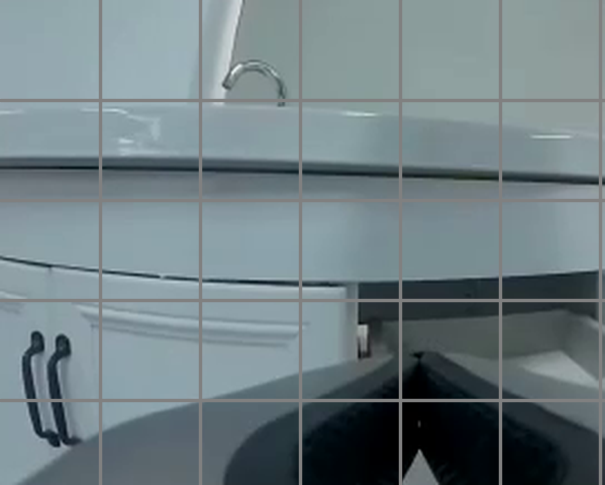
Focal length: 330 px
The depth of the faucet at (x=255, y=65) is 25.7 inches.
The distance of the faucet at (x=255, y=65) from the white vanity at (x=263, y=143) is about 18.9 inches.
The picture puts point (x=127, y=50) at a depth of 32.5 inches.
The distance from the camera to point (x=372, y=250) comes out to 10.9 inches.
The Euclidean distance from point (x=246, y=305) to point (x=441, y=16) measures 41.3 inches.
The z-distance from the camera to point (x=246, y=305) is 11.6 inches.
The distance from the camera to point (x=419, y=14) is 33.9 inches.
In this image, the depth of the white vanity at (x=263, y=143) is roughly 10.6 inches.
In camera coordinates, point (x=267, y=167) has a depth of 11.1 inches.
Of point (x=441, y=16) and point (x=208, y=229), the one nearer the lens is point (x=208, y=229).
